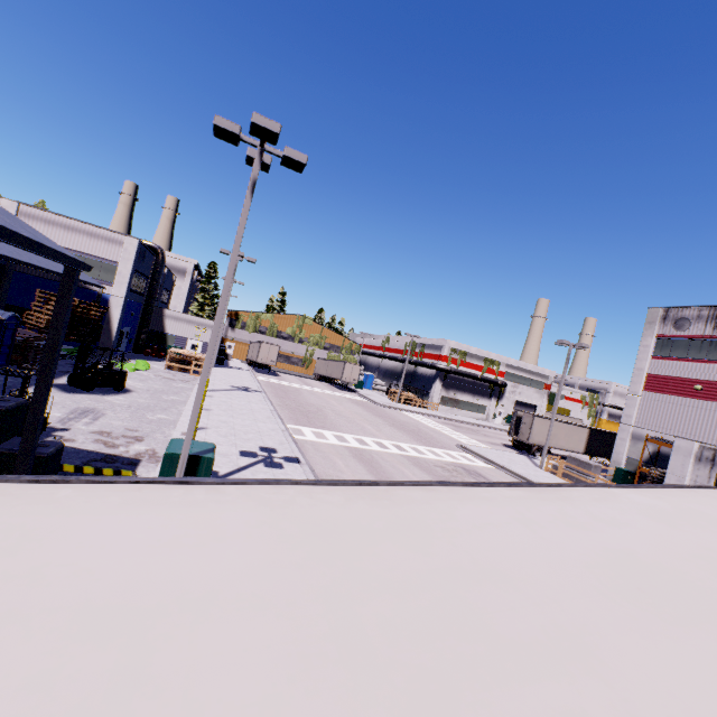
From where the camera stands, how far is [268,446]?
53.0 feet

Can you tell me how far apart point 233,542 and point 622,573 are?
2.16m

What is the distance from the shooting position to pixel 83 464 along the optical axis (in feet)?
34.6

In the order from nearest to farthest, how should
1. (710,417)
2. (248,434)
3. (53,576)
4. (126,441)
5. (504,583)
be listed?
(53,576), (504,583), (126,441), (248,434), (710,417)

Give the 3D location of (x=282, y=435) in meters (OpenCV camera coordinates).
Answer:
(-3.94, 3.99, 18.66)

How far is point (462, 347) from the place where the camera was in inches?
2175

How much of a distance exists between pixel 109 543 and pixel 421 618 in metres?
1.39

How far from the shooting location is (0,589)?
126cm

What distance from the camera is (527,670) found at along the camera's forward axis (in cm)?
127

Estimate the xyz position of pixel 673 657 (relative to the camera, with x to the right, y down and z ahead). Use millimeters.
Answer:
(1276, 1208, 1450)

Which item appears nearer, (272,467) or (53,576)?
(53,576)

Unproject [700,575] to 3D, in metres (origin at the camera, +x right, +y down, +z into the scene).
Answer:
(2.07, 1.31, 2.17)

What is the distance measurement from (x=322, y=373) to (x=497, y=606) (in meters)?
59.4

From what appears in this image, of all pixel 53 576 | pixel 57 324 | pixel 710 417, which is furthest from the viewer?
pixel 710 417

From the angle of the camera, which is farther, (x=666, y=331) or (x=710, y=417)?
(x=666, y=331)

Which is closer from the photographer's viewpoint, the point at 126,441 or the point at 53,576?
the point at 53,576

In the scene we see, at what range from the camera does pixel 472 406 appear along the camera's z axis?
57.4 metres

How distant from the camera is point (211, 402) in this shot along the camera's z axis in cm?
2203

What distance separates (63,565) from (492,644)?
5.59 feet

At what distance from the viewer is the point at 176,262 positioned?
2751 inches

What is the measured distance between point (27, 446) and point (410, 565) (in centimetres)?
1045

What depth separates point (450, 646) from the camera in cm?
132

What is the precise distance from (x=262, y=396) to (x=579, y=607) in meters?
28.7
